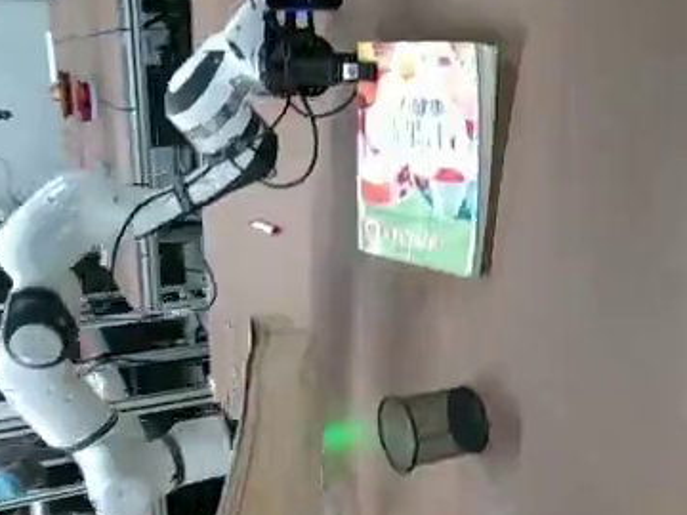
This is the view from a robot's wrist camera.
The scene depth at the dark book near [268, 500] is 5 inches.
The distance from the camera to the spot at pixel [542, 304] is 29 inches.
A straight line from the dark book near [268, 500] to the spot at pixel [668, 227] would be 21 inches long.
